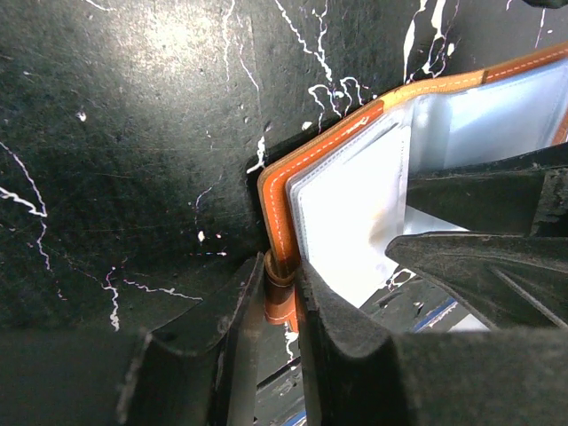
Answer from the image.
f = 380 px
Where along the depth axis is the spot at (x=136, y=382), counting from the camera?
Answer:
around 3.6 centimetres
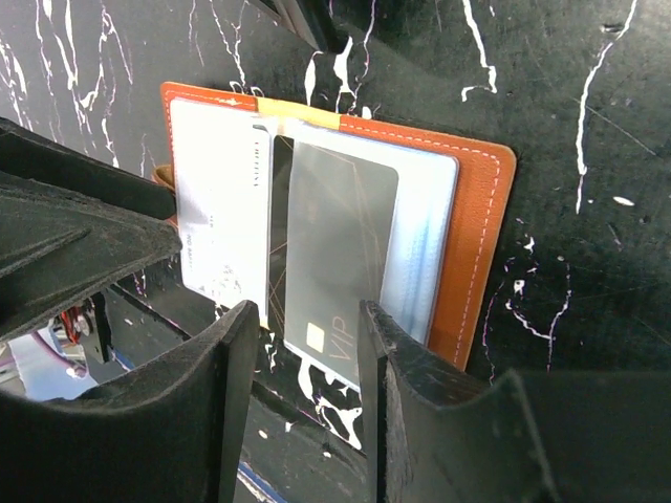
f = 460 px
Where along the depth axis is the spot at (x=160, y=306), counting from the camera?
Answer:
around 29.2 centimetres
